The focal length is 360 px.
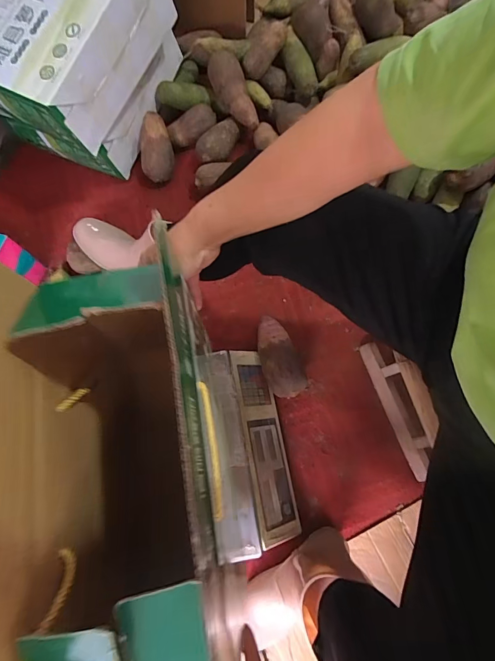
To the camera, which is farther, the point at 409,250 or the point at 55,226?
the point at 55,226

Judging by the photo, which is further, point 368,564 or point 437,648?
point 368,564

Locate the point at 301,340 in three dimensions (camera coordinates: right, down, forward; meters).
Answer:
(0.115, 0.021, 0.762)

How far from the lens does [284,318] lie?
0.780 metres

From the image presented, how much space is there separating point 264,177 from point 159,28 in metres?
0.683

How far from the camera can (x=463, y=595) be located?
1.235ft

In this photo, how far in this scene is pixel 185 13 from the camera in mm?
990

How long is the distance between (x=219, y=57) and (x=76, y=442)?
34.70 inches

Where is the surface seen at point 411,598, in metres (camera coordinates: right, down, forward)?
(0.177, 0.289, 0.388)

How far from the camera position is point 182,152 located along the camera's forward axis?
890mm

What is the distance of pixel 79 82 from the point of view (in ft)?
2.078

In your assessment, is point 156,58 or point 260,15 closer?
point 156,58

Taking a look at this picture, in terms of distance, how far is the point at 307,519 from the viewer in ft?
2.160

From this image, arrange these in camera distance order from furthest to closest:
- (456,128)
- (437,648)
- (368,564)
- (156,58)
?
(156,58)
(368,564)
(437,648)
(456,128)

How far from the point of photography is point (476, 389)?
0.297 m

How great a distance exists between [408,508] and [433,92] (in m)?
0.658

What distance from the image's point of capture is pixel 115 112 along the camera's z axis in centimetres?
75.7

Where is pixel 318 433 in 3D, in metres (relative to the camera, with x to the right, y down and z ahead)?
(0.137, 0.199, 0.702)

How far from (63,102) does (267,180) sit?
52.6 cm

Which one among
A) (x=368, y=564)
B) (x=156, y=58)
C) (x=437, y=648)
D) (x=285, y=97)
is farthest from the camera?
(x=285, y=97)

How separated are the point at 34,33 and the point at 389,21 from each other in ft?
2.444

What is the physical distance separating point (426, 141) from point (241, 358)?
1.601 ft

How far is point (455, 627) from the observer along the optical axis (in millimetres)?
353
